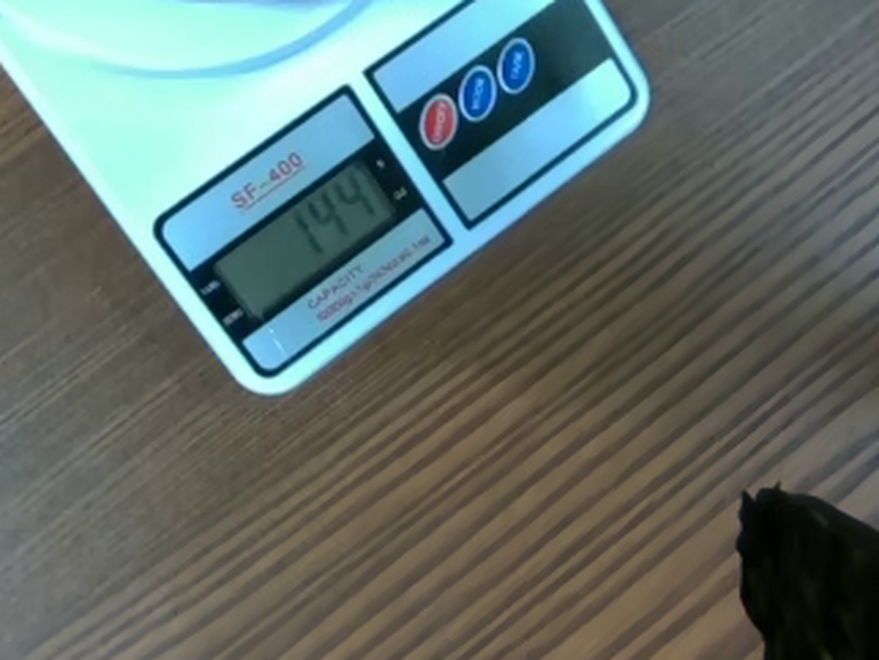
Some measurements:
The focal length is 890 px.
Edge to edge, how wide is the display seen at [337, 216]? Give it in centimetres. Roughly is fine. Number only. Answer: 2
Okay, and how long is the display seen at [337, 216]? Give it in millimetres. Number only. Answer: 50
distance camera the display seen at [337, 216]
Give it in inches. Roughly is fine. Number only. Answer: 10
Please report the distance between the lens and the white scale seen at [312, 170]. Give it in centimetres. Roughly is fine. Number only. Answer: 25
